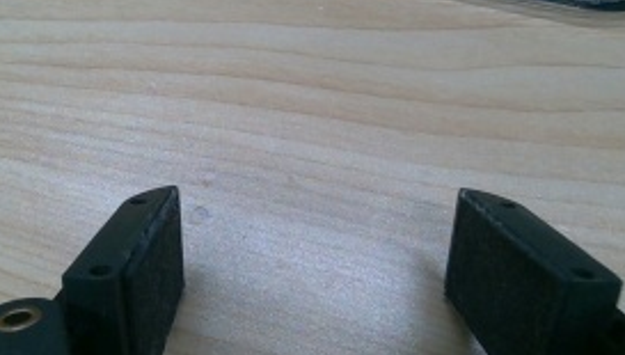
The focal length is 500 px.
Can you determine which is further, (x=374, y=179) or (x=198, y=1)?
(x=198, y=1)

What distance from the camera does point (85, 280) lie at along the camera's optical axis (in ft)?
0.19

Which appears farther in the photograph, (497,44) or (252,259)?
(497,44)

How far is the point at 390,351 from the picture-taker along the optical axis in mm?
99

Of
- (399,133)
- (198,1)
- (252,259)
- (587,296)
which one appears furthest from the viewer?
(198,1)

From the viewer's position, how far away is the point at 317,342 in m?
0.10

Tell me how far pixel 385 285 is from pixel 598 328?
46 mm

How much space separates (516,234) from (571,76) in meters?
0.09

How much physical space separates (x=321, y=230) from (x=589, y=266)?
0.06 metres

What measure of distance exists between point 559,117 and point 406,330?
0.238 feet

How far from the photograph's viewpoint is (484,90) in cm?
13.8

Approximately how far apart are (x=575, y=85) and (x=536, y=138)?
0.02 meters

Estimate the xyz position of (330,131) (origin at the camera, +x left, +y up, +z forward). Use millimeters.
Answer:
(-4, 11, 127)

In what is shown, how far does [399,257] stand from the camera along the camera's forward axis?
0.361 feet

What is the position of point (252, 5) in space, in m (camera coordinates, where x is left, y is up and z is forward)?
(0.018, 0.051, 0.151)

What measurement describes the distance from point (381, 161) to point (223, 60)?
52 mm

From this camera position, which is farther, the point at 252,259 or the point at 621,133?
the point at 621,133

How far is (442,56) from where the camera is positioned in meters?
0.14

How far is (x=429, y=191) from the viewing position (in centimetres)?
12.0

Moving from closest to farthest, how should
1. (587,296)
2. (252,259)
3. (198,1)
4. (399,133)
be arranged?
(587,296) → (252,259) → (399,133) → (198,1)

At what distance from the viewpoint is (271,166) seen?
0.12 meters

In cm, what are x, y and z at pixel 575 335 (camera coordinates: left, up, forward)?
(-3.4, -2.1, 6.6)

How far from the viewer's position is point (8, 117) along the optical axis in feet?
0.40
